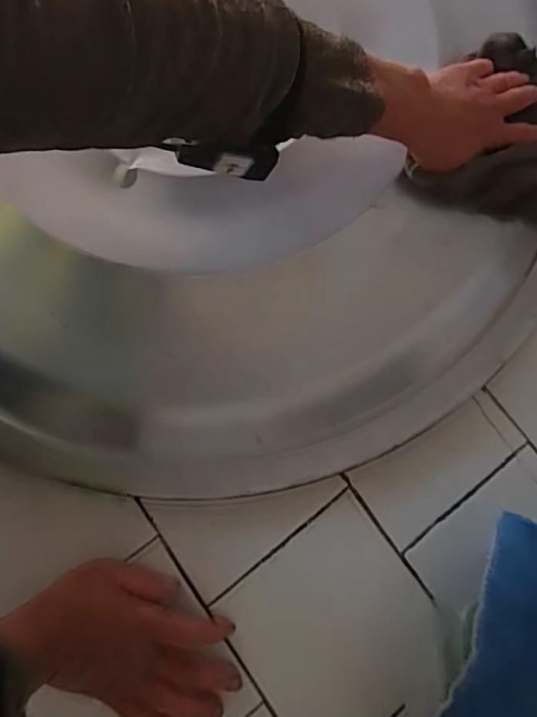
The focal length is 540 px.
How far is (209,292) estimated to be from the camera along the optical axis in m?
0.436

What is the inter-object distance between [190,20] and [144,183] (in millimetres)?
220

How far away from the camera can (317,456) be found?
0.470m

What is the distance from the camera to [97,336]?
1.459 ft

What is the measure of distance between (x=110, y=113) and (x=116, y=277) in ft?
0.718

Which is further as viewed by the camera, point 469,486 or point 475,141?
point 469,486

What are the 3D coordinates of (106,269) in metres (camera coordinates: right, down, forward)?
(-0.132, -0.076, 0.433)

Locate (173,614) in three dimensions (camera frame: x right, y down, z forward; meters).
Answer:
(-0.073, 0.190, 0.463)

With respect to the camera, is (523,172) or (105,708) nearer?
(523,172)

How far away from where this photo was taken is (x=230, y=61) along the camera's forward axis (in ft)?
0.817

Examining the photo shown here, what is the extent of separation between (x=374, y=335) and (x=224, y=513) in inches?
7.59

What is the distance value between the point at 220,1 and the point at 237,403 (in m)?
0.306

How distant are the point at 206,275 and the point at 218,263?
15 millimetres

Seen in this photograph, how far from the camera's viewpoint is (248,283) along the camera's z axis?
0.440 metres

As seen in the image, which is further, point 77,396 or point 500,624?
point 77,396

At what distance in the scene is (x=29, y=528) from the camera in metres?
0.484

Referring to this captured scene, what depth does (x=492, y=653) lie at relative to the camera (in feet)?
1.348

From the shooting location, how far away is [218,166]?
342 millimetres

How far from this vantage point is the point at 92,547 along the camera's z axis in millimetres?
483

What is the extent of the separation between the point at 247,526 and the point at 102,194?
0.302m

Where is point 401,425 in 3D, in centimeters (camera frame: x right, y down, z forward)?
(11.2, 5.0, 47.4)
